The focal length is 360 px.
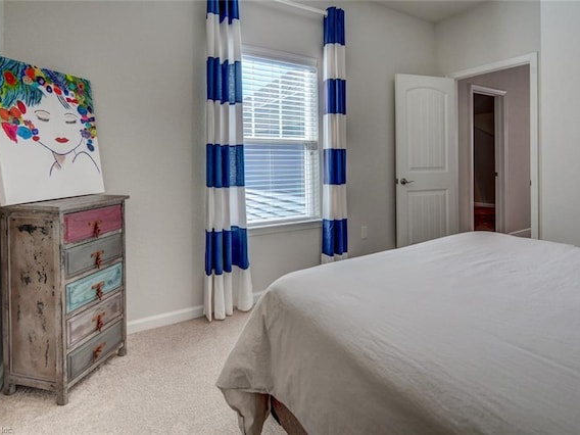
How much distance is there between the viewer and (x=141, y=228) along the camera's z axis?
2.57m

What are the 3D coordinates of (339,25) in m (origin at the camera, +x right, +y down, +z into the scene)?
(0.44, -1.69, 3.20)

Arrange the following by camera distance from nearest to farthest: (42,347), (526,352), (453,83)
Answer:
1. (526,352)
2. (42,347)
3. (453,83)

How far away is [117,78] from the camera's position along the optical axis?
243 centimetres

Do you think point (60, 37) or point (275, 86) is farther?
point (275, 86)

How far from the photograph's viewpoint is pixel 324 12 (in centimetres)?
317

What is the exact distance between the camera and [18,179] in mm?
1826

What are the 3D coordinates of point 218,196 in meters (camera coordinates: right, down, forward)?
(-0.52, -0.15, 2.69)

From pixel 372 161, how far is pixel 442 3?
1738 mm

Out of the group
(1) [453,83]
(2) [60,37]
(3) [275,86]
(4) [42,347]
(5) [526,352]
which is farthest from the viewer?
(1) [453,83]

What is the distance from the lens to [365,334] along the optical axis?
95 centimetres

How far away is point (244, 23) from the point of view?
9.33 ft

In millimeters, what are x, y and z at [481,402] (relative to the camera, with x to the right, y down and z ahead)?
(349, 337, 652)

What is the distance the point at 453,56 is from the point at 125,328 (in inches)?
159

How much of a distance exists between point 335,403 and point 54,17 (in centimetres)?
260

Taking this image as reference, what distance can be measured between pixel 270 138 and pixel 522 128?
13.6ft

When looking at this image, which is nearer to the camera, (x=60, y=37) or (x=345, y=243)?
(x=60, y=37)

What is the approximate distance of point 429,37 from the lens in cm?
401

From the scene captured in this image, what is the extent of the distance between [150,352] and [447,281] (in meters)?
1.82

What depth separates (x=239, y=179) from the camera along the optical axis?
9.10 ft

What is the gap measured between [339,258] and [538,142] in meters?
2.10

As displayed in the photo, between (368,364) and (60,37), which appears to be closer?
(368,364)

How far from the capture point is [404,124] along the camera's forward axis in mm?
3697
